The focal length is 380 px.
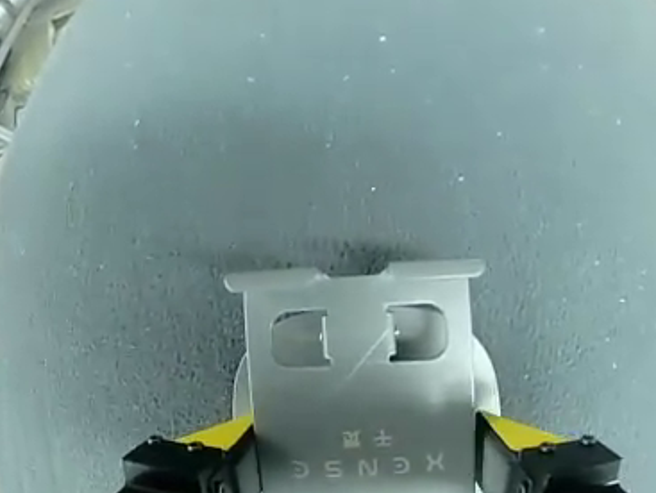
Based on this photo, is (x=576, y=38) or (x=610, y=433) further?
(x=576, y=38)

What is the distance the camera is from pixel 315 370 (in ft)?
0.30

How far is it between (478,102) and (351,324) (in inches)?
3.63

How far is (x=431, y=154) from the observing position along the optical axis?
0.395 ft

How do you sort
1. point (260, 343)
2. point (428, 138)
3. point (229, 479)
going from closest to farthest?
1. point (229, 479)
2. point (260, 343)
3. point (428, 138)

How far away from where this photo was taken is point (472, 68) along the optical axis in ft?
0.41

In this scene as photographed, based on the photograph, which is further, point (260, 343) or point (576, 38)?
point (576, 38)

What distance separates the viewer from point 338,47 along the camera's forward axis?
0.13 m

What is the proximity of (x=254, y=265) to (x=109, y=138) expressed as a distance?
0.09 m

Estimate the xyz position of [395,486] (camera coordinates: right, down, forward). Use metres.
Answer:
(0.017, 0.064, 0.084)

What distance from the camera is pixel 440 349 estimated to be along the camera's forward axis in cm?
9.3

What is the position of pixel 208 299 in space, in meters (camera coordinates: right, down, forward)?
(-0.039, 0.016, 0.118)

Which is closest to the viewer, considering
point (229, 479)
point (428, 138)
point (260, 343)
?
point (229, 479)

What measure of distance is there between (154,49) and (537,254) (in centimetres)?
17.8

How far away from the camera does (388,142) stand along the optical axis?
4.82 inches

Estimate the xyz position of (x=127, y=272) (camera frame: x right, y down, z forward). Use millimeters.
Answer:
(-73, 8, 122)

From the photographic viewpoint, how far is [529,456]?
0.06 meters

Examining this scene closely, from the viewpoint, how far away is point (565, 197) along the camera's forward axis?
11.4cm

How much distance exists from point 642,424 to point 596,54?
0.534ft

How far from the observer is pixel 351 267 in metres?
0.12

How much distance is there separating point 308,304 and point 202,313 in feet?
0.14

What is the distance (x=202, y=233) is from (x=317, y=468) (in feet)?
0.27
